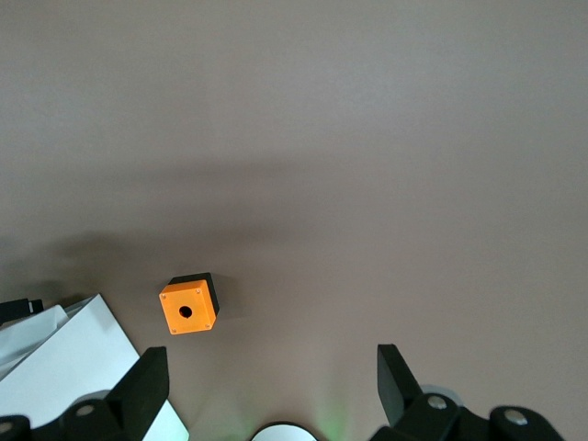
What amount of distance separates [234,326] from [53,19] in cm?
57.2

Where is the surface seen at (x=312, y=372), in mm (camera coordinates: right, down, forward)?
(33, 292, 687)

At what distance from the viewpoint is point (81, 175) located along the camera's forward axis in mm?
590

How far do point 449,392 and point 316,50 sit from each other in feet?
2.201

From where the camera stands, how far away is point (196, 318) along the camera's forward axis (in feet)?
1.939

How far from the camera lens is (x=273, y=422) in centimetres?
72.3

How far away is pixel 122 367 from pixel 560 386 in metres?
0.824

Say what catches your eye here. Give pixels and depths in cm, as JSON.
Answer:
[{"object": "orange cube", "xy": [188, 306], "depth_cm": 58.4}]

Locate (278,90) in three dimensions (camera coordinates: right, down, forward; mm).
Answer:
(-26, -202, 546)

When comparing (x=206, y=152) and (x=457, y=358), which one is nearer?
(x=206, y=152)

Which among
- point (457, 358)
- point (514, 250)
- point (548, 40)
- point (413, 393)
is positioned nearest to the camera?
point (413, 393)

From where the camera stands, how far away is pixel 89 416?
101 mm

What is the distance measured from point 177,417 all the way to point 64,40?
710mm

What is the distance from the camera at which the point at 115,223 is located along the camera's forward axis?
61.2cm

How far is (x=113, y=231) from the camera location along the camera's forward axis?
61.6 centimetres

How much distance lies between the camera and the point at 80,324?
1.872 ft

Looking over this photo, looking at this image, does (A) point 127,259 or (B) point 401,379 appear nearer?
(B) point 401,379

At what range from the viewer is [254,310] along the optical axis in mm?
652
